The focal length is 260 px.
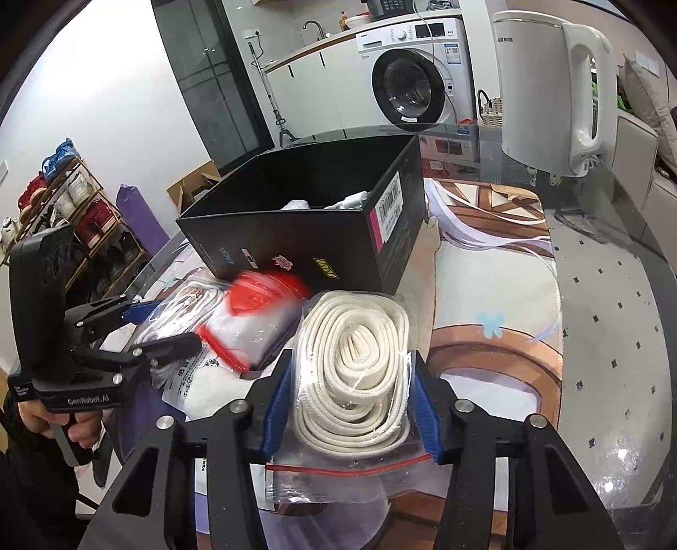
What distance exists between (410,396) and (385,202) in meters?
0.09

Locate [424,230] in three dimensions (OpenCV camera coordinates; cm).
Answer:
(6.0, -5.1, 20.4)

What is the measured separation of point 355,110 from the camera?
1450mm

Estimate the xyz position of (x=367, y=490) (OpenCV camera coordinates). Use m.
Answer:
(0.008, 0.092, 0.094)

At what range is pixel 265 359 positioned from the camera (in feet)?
0.46

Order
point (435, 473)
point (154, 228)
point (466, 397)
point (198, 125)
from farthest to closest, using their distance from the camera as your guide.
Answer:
1. point (198, 125)
2. point (154, 228)
3. point (466, 397)
4. point (435, 473)

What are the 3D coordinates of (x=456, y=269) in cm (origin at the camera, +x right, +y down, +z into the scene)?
(7.3, -1.6, 16.9)

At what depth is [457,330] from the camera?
14.0 centimetres

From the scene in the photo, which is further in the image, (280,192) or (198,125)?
(198,125)

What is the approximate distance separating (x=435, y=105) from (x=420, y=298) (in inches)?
48.04

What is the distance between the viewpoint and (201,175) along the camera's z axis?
1.20m

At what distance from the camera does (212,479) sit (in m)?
0.04

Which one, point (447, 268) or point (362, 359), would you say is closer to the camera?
point (362, 359)

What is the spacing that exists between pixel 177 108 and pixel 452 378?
171.2 centimetres

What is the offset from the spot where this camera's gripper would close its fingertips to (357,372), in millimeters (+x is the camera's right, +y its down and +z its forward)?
(2, -3, -22)

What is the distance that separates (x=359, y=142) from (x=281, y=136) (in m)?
2.36

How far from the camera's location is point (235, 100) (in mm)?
1634

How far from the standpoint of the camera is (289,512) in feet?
0.30

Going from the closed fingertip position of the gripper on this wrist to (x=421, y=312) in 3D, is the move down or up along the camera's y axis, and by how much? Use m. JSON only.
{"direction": "up", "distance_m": 0.025}

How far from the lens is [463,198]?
224 mm

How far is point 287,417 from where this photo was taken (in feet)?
0.30

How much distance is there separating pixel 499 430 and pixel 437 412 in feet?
0.07

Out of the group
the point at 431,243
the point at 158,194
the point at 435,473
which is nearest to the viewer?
the point at 435,473

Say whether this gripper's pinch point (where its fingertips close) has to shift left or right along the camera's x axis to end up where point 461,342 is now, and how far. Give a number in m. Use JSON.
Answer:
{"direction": "right", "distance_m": 0.061}

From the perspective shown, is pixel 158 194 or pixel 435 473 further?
pixel 158 194

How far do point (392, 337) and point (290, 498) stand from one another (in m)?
0.10

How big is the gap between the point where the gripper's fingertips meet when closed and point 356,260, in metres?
0.05
